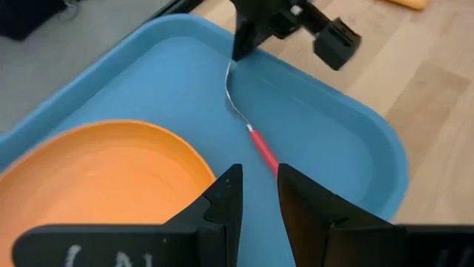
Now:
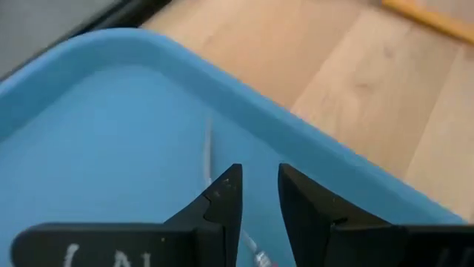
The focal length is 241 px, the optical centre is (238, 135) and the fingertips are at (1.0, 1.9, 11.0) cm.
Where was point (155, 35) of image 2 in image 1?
[197, 17]
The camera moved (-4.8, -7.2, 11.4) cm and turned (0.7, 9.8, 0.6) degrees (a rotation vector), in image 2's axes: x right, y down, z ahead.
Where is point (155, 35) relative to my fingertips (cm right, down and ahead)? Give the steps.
Match in image 1: (197, 17)
Lens distortion: small, but the parallax is too slight for a reliable depth
Depth by eye: about 18.9 cm
Right of the camera = (x - centre x) * depth / focal length = (155 - 238) * 18.9 / 241 = -6.5 cm
Down from the camera = (y - centre y) * depth / focal length = (35 - 135) * 18.9 / 241 = -7.8 cm
From the fingertips = (right, down, depth) - fingertips = (-6.5, -7.8, 18.9) - (1.0, 1.9, 11.0) = (-7.5, -9.7, 7.9) cm
Between the fingers? no
